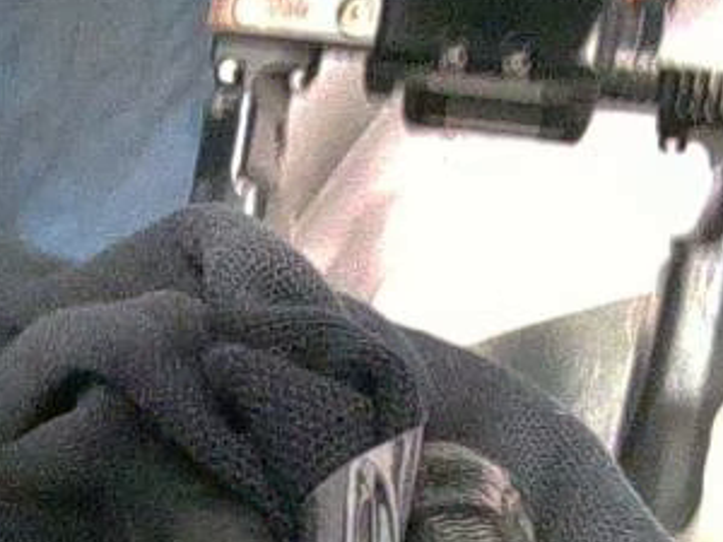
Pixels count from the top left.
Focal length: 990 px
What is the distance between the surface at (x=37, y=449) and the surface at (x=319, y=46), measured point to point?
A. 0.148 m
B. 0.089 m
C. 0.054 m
B. 0.089 m
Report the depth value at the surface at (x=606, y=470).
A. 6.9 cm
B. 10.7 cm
B. 10.7 cm
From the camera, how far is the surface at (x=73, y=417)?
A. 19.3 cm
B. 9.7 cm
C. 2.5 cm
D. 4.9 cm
B. 9.7 cm
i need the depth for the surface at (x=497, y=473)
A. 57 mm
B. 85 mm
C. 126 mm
B. 85 mm
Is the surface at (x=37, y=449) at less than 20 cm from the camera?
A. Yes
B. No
A. Yes
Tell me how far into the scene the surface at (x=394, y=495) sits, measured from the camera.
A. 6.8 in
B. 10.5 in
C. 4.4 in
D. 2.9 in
D. 2.9 in
